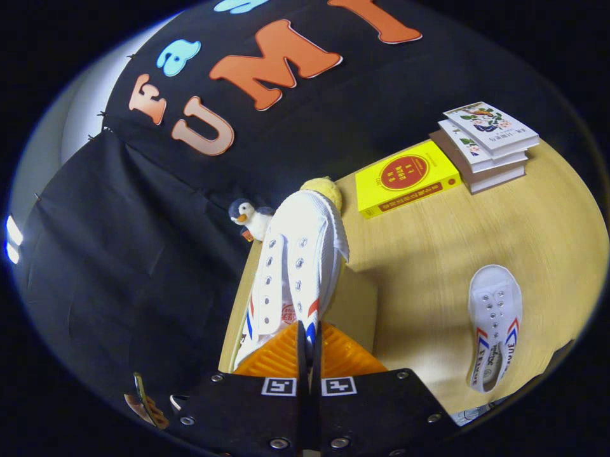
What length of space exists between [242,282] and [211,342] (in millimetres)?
508

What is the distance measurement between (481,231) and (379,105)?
54.9cm

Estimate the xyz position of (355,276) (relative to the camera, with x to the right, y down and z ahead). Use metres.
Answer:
(0.081, 0.088, 0.319)

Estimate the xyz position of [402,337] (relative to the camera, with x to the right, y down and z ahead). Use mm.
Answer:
(161, 206, 272)

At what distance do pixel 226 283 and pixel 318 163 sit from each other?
2.907 ft

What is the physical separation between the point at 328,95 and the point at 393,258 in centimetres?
61.1

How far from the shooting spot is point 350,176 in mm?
726

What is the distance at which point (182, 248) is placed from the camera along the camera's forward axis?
99.4 cm

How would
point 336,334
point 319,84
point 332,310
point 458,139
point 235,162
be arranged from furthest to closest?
1. point 235,162
2. point 319,84
3. point 458,139
4. point 332,310
5. point 336,334

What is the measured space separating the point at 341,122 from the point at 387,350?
29.93 inches

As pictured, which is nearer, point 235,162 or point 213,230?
point 235,162

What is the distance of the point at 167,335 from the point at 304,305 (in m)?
1.058

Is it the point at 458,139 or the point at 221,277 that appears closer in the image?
the point at 458,139

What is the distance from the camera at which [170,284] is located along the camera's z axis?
874mm

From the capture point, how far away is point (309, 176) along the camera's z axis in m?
0.898

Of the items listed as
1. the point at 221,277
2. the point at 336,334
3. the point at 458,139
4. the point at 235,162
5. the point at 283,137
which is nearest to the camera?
the point at 336,334

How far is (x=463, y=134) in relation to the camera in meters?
0.358

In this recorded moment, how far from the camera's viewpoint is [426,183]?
0.405 meters

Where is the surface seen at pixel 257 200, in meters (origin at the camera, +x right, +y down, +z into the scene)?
(-0.266, -0.177, 1.129)

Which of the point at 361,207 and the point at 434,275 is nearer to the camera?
the point at 434,275

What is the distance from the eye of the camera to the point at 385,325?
1.022ft

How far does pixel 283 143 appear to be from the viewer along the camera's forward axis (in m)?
0.770

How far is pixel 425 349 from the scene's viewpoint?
0.230 m
